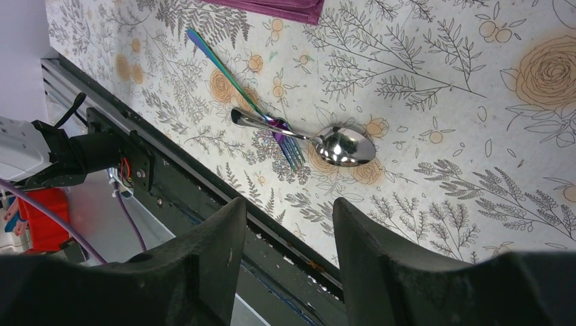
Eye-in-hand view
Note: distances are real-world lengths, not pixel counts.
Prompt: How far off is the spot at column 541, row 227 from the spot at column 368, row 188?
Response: Around 0.124 meters, point to point.

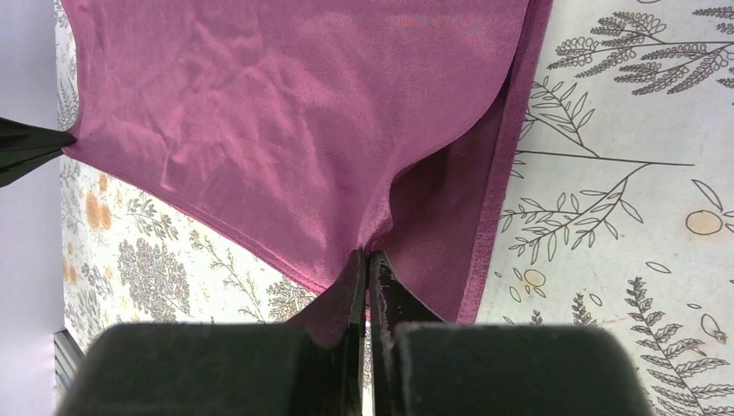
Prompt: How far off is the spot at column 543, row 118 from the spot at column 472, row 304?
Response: Around 0.083 meters, point to point.

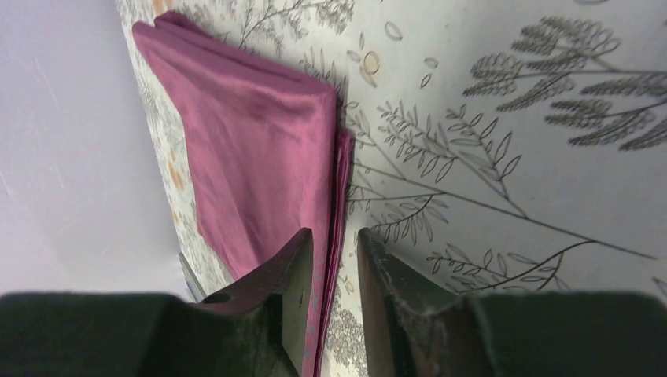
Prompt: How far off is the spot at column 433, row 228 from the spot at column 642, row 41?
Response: Around 0.073 meters, point to point.

